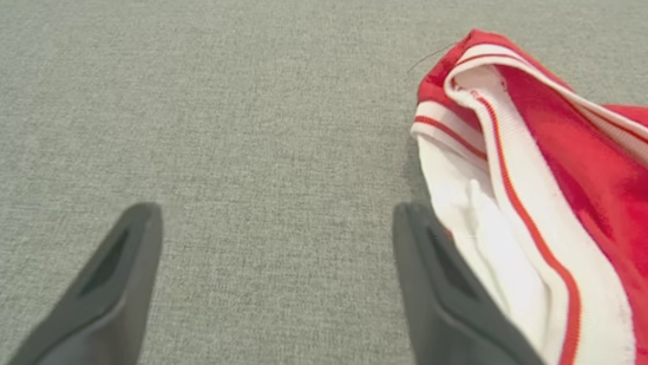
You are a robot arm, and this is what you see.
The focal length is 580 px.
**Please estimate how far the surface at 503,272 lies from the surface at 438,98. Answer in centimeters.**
8.3 cm

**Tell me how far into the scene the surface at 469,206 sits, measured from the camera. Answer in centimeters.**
20.1 cm

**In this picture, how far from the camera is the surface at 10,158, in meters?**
0.240 m

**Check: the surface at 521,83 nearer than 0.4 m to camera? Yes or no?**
yes

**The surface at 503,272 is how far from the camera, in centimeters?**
17.5 cm

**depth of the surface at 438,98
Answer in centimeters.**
23.3 cm

